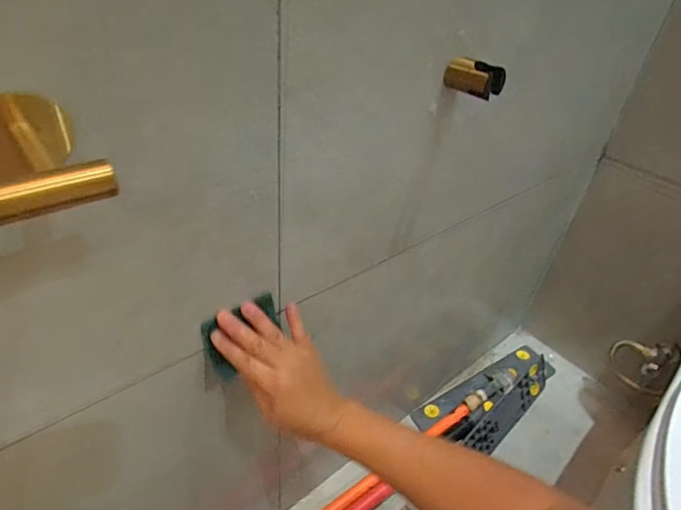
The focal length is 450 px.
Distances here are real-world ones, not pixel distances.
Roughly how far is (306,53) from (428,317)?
54.5cm

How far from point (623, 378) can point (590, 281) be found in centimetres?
21.7

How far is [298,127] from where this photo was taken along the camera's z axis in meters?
0.36

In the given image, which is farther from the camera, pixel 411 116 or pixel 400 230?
pixel 400 230

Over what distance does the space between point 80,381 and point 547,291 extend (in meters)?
1.03

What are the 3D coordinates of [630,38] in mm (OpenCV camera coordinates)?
(496, -371, 765)

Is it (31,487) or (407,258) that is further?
(407,258)

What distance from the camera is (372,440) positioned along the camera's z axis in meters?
0.42

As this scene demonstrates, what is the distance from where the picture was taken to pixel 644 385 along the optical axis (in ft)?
2.96

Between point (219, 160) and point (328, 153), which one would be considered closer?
point (219, 160)

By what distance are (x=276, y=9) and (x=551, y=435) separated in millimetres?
984

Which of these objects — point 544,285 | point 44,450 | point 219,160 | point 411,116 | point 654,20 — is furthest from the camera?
point 544,285

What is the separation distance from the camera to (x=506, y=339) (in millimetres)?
1170

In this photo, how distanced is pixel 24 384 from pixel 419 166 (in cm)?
41.5

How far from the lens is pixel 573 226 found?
3.313ft

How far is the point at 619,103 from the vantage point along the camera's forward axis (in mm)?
793

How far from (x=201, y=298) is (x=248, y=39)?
21.4 centimetres

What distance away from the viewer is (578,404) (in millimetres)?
1007

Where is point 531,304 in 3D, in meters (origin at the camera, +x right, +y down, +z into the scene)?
(0.479, 0.123, 1.125)

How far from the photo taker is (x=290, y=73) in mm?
330

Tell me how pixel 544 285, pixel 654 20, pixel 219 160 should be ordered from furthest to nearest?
pixel 544 285
pixel 654 20
pixel 219 160

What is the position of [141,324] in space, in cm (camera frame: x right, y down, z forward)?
(-16.2, 5.6, 36.5)

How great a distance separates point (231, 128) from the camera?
0.33m
